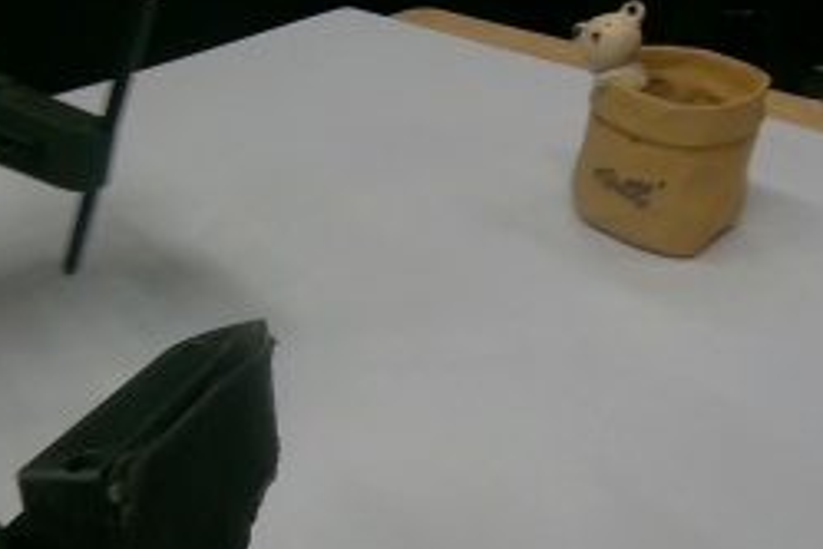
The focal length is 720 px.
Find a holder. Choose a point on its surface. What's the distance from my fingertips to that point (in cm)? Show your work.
Where the fingertips would meet: pixel (551, 381), depth: about 11.2 cm
Holder: pixel (662, 143), depth: about 30.9 cm
Ahead = object depth - fingertip depth = 30.9 - 11.2 = 19.7 cm
Right of the fingertips: about 6.4 cm
Down from the fingertips: about -8.8 cm
Straight-line distance = sqrt(ahead^2 + right^2 + down^2) = sqrt(19.7^2 + 6.4^2 + (-8.8)^2) = 22.5 cm
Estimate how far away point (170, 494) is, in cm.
6.9
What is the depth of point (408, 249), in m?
0.359
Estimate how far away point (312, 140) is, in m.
0.460
